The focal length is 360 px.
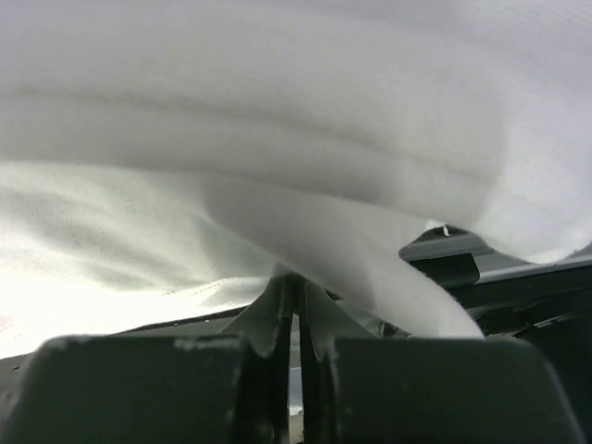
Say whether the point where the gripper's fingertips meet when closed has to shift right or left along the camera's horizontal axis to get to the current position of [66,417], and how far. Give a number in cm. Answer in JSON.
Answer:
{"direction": "left", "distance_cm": 1.8}

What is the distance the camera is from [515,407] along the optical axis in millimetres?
30

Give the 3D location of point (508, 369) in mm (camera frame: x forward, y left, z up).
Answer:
(32, -19, -13)

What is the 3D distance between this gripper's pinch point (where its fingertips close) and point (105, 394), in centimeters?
11.9

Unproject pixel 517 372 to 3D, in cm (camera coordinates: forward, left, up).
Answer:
(3.2, -1.9, -1.3)

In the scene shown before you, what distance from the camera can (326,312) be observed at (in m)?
0.09

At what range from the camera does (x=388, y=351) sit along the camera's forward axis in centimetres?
3.3

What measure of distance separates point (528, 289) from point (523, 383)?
16.1 centimetres

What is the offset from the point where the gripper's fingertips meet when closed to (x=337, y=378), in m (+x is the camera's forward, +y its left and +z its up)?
(-0.117, -0.005, 0.006)

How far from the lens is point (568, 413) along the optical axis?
3.0 centimetres

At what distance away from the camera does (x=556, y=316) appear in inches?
6.79

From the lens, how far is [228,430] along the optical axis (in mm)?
30

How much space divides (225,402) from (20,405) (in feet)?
0.06

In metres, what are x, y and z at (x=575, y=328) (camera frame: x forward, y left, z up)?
(0.167, -0.129, -0.048)

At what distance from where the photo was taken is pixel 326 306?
0.10 m

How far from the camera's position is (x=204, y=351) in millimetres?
33

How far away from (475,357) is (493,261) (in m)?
0.14

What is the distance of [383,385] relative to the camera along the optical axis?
3.1 cm

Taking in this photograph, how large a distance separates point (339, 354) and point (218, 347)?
11 mm
